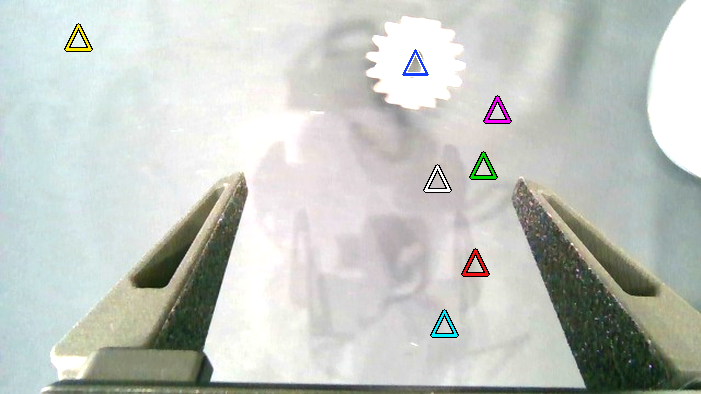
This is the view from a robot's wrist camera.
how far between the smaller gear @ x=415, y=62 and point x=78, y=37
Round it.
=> ~7 inches
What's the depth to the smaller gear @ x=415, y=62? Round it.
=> Somewhere near 7 inches.
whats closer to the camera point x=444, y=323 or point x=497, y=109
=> Pretty sure it's point x=497, y=109.
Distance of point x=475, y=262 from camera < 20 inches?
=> yes
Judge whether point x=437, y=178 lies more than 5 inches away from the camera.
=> yes
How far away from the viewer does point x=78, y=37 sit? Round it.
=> Point x=78, y=37 sits about 8 inches away.
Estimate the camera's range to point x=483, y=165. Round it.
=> It's roughly 9 inches from the lens.
